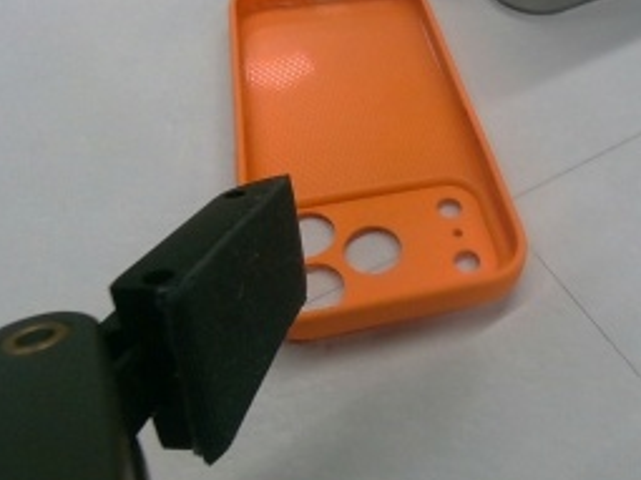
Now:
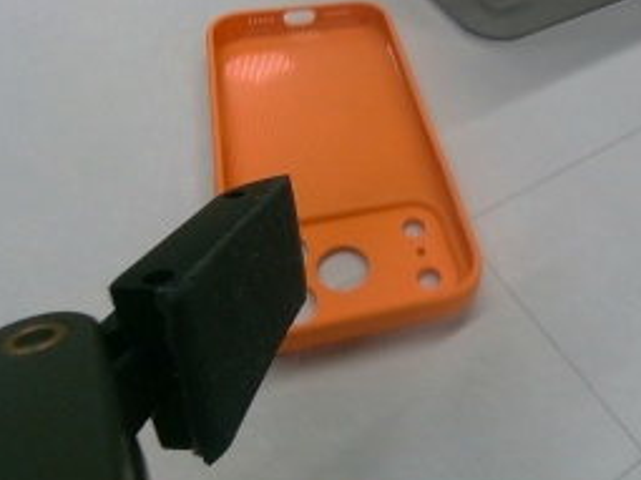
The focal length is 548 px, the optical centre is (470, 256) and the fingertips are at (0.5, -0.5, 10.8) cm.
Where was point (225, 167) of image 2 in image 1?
[247, 146]
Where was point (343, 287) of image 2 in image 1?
[372, 270]
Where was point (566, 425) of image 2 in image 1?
[622, 426]
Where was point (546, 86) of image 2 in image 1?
[589, 62]
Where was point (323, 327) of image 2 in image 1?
[350, 313]
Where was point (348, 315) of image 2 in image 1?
[377, 299]
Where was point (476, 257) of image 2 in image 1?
[519, 240]
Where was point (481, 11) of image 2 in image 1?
out of view
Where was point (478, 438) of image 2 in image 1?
[524, 438]
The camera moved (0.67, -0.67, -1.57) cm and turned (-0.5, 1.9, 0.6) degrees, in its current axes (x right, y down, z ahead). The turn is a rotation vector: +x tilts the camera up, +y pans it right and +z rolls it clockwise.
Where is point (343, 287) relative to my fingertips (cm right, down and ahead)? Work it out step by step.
In image 1: (372, 270)
Lens distortion: small
Corrected for the turn = (372, 270) rotated by (0.5, -1.9, -0.6) degrees = (353, 266)
Parallax in y = 266 − 287 = -21 px
Pixels from centre = 266 − 256 = 10 px
Depth = (focal length × move down − pixels from centre × move ahead) ÷ parallax = (548 × (-0.67) − 10 × (-1.57)) ÷ (-21) = (-367.16 − (-15.7)) ÷ (-21) = -351.46 ÷ (-21) = 16.7 cm
Right of the camera = (x − centre x) × depth ÷ focal length = (343 − 470) × 16.7 ÷ 548 = -3.9 cm
Down from the camera = (y − centre y) × depth ÷ focal length = (287 − 256) × 16.7 ÷ 548 = 0.9 cm
From the fingertips = (right, down, depth) − fingertips = (-3.9, 0.9, 16.7) − (0.5, -0.5, 10.8) = (-4.4, 1.4, 5.9) cm
Between the fingers? no
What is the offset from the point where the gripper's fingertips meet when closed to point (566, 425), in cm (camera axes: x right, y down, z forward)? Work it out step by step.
In image 1: (622, 426)
Lens distortion: small
Corrected for the turn = (622, 426) rotated by (0.5, -1.9, -0.6) degrees = (604, 418)
Parallax in x = 604 − 566 = 38 px
Pixels from centre = 604 − 470 = 134 px
Depth = (focal length × move right − pixels from centre × move ahead) ÷ parallax = (548 × 0.67 − 134 × (-1.57)) ÷ 38 = (367.16 − (-210.38)) ÷ 38 = 577.54 ÷ 38 = 15.2 cm
Right of the camera = (x − centre x) × depth ÷ focal length = (566 − 470) × 15.2 ÷ 548 = 2.7 cm
Down from the camera = (y − centre y) × depth ÷ focal length = (425 − 256) × 15.2 ÷ 548 = 4.7 cm
From the fingertips = (right, down, depth) − fingertips = (2.7, 4.7, 15.2) − (0.5, -0.5, 10.8) = (2.2, 5.2, 4.4) cm
Between the fingers? no
